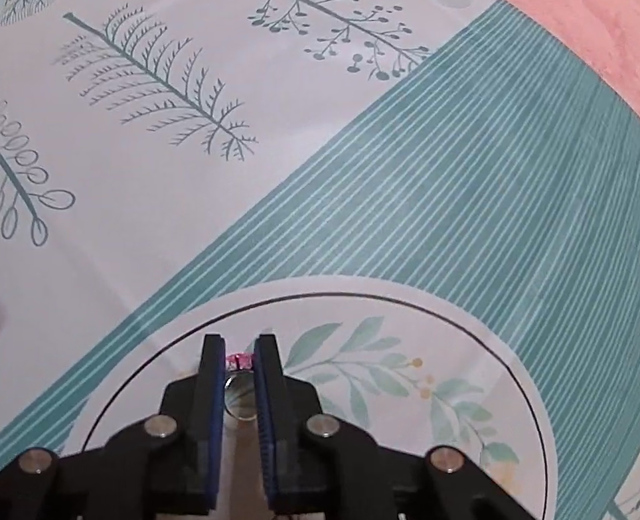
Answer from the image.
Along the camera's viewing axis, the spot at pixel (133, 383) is 129 millimeters out.
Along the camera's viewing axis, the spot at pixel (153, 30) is 181 millimeters out.
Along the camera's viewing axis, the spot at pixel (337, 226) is 159 millimeters out.
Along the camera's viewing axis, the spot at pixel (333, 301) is 150 millimeters out.
